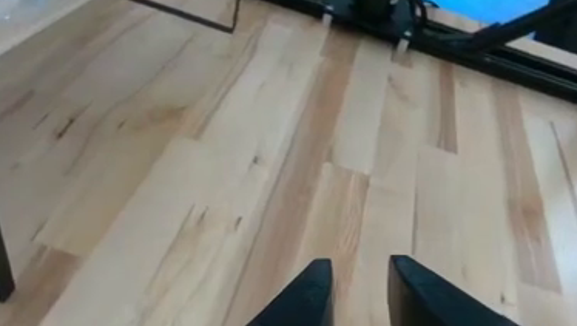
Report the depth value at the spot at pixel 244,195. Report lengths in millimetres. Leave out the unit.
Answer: 404
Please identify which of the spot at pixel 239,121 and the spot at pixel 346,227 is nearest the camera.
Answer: spot at pixel 346,227
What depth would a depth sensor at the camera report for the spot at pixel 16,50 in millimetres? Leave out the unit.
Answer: 236
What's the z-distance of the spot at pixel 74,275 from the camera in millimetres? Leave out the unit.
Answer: 315
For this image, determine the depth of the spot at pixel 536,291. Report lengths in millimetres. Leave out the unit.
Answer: 392
